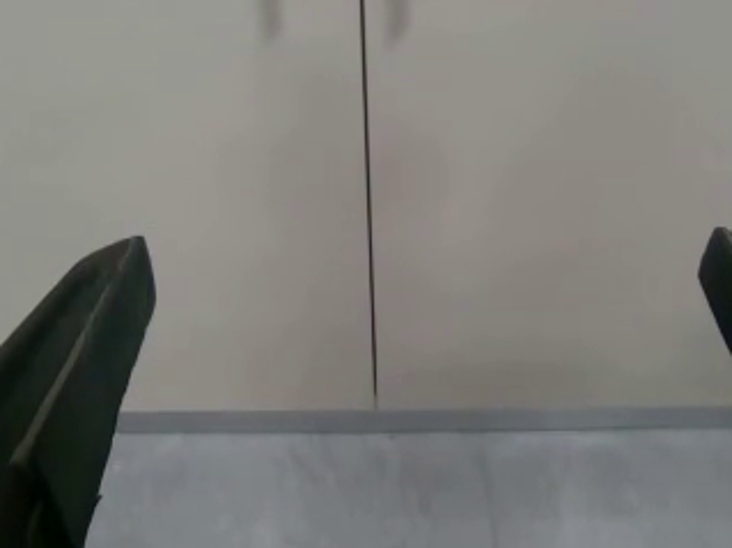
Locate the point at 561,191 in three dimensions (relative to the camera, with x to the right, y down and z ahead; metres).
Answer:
(0.147, -0.062, 0.566)

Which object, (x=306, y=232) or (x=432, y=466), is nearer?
(x=306, y=232)

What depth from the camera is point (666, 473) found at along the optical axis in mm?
804

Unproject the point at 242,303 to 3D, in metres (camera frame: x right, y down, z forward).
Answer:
(-0.105, 0.026, 0.644)

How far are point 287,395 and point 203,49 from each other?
357 mm

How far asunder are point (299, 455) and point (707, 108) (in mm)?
544

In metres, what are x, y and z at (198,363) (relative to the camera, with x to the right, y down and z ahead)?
(-0.154, 0.083, 0.694)

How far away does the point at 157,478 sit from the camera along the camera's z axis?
81.4 cm

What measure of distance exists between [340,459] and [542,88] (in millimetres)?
483

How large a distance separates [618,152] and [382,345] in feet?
0.869

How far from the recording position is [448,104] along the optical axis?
51.6 cm

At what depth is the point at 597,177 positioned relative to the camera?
0.558m

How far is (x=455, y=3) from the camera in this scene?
1.534 feet

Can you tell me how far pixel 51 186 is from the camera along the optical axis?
1.837 feet

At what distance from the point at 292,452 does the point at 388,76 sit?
47.9 centimetres

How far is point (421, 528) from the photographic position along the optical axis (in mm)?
767

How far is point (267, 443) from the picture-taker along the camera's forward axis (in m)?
0.847

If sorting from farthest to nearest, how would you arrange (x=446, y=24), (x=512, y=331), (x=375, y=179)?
(x=512, y=331) → (x=375, y=179) → (x=446, y=24)

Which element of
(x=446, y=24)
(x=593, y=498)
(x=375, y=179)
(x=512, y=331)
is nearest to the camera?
(x=446, y=24)

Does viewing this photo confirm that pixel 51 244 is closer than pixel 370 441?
Yes

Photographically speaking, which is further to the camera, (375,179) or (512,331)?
(512,331)

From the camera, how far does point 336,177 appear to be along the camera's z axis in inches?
21.86

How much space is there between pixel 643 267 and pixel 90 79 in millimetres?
446
